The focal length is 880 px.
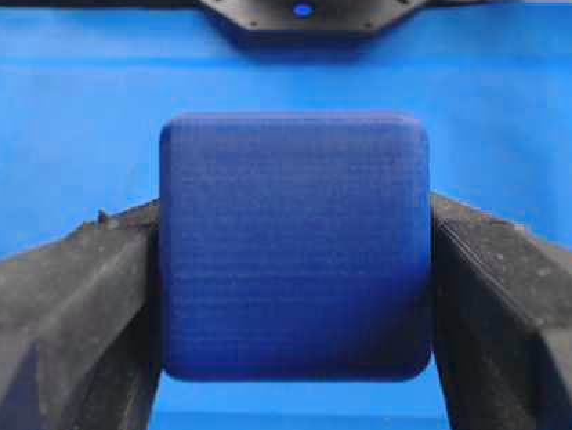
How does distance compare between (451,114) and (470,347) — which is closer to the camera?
(470,347)

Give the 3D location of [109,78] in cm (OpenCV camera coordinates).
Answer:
(-11.9, -9.2, 59.2)

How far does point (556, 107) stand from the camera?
0.58 meters

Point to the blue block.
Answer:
(293,260)

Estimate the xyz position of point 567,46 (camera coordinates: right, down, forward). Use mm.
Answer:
(198, -118, 613)

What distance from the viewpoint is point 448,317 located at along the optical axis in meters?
0.15

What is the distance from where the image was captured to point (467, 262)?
12.7 centimetres

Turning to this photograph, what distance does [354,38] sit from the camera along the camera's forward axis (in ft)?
1.97

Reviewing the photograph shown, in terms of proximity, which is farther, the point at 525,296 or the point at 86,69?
the point at 86,69

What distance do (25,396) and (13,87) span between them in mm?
526

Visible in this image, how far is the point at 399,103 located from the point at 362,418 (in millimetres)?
233

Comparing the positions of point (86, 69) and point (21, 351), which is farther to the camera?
point (86, 69)

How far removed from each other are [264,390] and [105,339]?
322 millimetres

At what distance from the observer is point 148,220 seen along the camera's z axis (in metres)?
0.14

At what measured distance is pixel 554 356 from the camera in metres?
0.09

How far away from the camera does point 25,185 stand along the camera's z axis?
53.0cm

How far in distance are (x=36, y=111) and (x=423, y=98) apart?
25.4 cm

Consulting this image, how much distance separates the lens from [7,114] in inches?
22.44
